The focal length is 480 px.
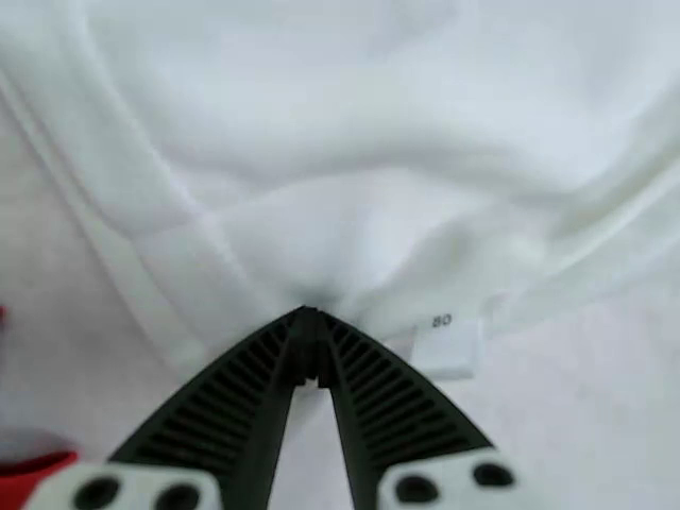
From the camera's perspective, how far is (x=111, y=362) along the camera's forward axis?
125mm

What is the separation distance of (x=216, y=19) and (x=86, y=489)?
9.4 cm

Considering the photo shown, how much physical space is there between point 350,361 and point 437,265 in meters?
0.04

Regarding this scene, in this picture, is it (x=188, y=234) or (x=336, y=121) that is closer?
(x=336, y=121)

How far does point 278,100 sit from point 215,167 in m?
0.03

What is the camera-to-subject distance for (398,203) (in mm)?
137

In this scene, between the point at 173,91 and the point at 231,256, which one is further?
the point at 231,256

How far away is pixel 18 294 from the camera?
11.9 cm

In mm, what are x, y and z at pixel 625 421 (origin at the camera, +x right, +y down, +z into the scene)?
(76, 44, 128)

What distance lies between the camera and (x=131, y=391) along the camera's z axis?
0.13 metres

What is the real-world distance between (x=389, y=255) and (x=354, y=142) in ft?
0.14

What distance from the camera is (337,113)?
0.347 feet

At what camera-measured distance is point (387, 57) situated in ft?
0.34

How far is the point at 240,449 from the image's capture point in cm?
10.2

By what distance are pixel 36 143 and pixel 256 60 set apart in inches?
2.12

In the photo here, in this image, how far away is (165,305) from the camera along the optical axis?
142mm

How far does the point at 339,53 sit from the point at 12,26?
3.33 inches

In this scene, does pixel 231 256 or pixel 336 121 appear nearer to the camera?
pixel 336 121

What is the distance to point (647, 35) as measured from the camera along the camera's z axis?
100 mm

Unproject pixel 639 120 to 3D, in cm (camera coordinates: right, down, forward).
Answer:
(6.6, -3.0, 10.6)

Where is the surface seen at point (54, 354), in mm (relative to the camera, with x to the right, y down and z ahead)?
(-74, 26, 125)
